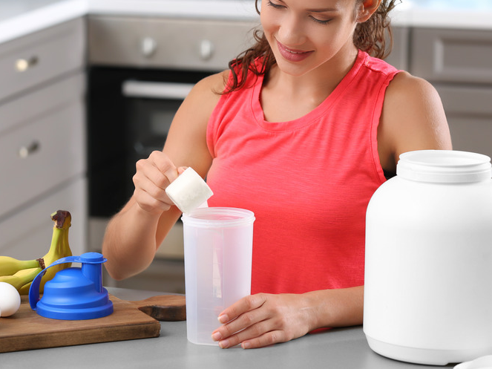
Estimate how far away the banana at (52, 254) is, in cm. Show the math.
Edges: (63, 210), (27, 294)
Physical size ≈ 12.7 cm
Apparent size = √((63 − 27)² + (294 − 210)²) = 91 px
Focal length ≈ 1840 px
Depth = focal length × physical size / apparent size = 1840 × 12.7 / 91 = 256.8 cm
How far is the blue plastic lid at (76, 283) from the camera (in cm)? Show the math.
Edges: (29, 302), (112, 302)
Physical size ≈ 11.1 cm
Apparent size = 112 − 29 = 83 px
Depth = focal length × physical size / apparent size = 1840 × 11.1 / 83 = 246.1 cm
